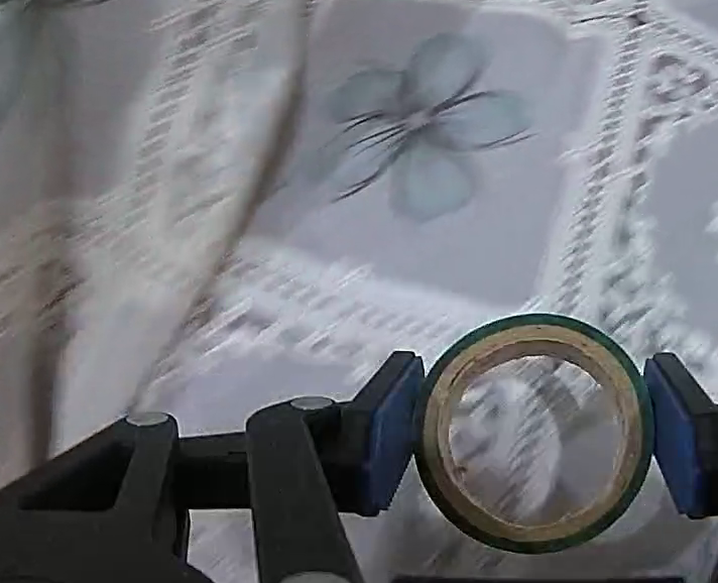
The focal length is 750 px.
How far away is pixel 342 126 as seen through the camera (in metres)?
0.239

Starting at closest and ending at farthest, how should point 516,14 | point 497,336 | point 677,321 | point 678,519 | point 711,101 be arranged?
point 497,336 < point 678,519 < point 677,321 < point 711,101 < point 516,14

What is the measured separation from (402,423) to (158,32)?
4.84 inches

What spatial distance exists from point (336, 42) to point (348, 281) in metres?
0.097

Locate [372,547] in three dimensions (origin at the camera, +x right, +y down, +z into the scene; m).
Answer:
(0.001, 0.064, 0.181)

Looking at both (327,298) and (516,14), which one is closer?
(327,298)

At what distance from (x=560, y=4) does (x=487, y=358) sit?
170 millimetres

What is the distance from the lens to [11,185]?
0.546 ft

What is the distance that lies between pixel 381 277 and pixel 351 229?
1.9 cm

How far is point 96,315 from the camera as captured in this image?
0.684 ft

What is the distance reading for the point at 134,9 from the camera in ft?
0.596

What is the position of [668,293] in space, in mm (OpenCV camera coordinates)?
(89, 2, 204)

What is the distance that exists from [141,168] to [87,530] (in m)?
0.145

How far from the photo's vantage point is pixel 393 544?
0.591ft

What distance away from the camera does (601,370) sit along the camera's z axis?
0.449 feet

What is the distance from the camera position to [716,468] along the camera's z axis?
0.329 ft

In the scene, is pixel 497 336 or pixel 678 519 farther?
pixel 678 519

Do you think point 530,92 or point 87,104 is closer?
point 87,104

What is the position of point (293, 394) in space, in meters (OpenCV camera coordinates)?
(-0.018, 0.028, 0.200)

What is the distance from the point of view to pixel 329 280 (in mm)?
214

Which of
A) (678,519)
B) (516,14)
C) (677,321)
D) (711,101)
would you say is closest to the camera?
(678,519)

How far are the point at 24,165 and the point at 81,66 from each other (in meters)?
0.031

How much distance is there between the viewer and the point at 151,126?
0.200 meters
